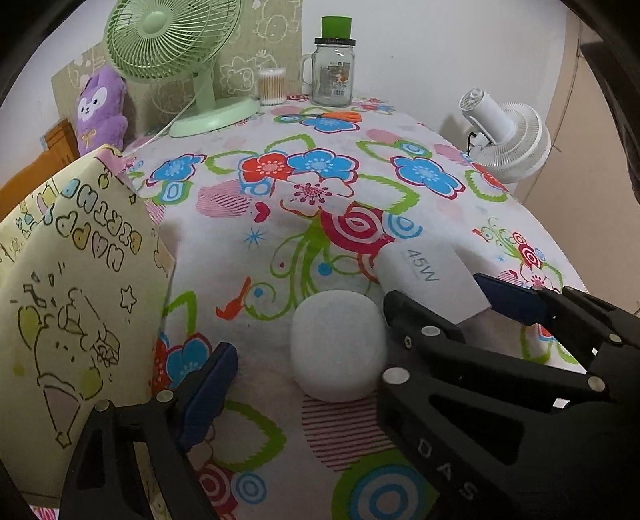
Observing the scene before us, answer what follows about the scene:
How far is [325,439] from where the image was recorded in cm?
9.4

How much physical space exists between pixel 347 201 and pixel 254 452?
7.12 inches

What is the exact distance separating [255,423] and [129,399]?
0.200ft

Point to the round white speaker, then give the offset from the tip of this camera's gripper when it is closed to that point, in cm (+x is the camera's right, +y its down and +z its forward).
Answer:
(338,346), offset (0.7, -0.6, -2.9)

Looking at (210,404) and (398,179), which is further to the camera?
(398,179)

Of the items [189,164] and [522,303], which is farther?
[189,164]

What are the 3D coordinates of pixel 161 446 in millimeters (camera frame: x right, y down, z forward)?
(-46, 47, 46)

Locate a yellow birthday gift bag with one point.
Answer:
(80, 280)

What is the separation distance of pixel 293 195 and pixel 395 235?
8.9 centimetres

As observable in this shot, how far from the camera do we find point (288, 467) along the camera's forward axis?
86 mm

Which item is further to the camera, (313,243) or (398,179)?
(398,179)

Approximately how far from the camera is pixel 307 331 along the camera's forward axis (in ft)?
0.348

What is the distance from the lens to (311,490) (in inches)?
3.12

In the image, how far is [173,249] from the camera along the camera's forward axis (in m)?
0.158

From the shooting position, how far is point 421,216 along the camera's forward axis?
0.183 m

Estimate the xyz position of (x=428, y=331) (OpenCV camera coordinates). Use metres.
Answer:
(0.038, 0.019, 0.082)

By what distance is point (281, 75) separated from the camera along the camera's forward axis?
0.341 metres

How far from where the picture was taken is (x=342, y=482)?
0.082 metres

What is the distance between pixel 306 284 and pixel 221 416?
0.086 m
